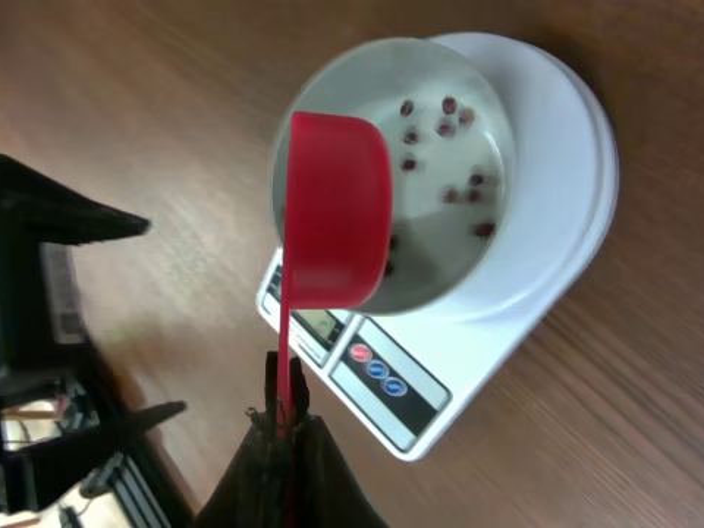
Q1. The scale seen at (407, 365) right of the gripper?
A1. Yep.

Q2. Along the approach direction, how far must the gripper still advance to reach the scale?
A2. 15.2 cm.

